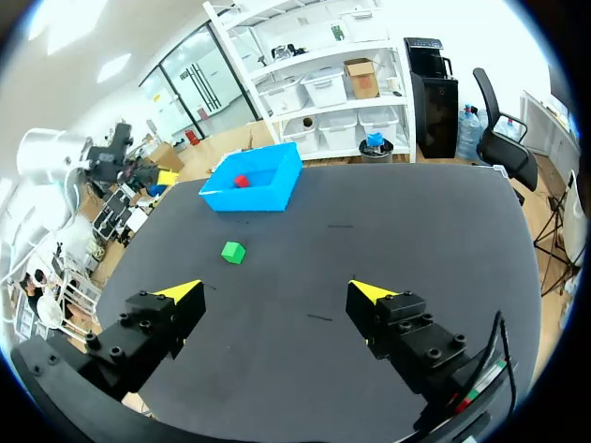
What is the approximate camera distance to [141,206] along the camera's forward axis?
2.22 metres

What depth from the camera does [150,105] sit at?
3180 mm

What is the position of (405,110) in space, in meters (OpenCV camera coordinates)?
(0.867, -0.843, 1.190)

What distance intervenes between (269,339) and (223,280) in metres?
0.15

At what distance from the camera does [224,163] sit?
52.5cm

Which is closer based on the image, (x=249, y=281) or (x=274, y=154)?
(x=249, y=281)

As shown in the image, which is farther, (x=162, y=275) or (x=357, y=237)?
(x=162, y=275)

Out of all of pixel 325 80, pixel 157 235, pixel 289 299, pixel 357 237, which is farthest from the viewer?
pixel 325 80

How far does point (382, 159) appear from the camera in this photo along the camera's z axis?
1.21 m

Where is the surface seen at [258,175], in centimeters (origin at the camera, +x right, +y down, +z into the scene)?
(-10.5, -12.9, 54.1)

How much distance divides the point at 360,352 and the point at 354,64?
138.8 cm

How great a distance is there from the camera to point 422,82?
0.90 meters

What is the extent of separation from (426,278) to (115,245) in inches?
151.56

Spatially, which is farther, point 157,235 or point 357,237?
point 157,235

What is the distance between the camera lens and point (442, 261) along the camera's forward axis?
23.3 centimetres

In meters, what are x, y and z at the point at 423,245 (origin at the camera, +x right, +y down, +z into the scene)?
(0.201, 0.039, 0.262)

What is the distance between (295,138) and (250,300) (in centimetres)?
147.9

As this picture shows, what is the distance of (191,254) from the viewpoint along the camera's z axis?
42.6cm

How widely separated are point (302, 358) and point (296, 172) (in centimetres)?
38.1

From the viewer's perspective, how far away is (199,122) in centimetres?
357.9

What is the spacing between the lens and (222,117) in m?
3.45

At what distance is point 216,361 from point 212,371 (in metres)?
0.02

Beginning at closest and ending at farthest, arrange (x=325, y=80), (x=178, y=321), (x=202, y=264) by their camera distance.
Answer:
(x=178, y=321) → (x=202, y=264) → (x=325, y=80)
